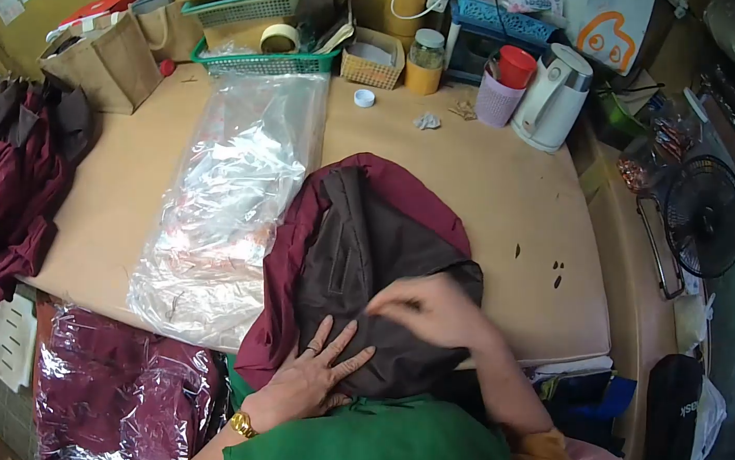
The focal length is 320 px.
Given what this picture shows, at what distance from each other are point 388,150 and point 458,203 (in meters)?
0.158

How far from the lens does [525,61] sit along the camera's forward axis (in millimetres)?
510

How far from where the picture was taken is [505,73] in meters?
0.523

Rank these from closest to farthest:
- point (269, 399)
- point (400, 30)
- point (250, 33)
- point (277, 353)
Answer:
point (269, 399) → point (277, 353) → point (250, 33) → point (400, 30)

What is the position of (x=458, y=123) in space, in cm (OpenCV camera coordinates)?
(19.7, -21.9, 62.6)

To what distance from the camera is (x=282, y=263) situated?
1.397 ft

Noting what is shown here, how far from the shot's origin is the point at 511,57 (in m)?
0.513

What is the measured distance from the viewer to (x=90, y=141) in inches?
19.81

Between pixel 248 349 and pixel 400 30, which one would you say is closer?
pixel 248 349

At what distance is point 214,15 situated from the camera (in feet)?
1.576

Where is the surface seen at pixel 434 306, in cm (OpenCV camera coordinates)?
(7.2, 8.0, 32.6)

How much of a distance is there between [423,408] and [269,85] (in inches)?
24.83

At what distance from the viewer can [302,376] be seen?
1.120 feet

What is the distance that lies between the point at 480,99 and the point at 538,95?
0.140 m

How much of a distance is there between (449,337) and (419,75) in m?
0.544

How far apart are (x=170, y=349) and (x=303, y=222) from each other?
33.2 cm

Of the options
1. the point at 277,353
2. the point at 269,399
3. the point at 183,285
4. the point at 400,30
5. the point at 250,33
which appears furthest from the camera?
the point at 400,30

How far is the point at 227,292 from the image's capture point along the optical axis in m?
0.429

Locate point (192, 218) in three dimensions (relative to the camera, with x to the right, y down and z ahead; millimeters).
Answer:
(-278, -18, 455)

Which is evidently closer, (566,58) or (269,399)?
(269,399)

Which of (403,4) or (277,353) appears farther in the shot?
(403,4)

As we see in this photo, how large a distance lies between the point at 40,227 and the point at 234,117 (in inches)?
18.65

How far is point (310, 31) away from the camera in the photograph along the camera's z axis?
1.984ft
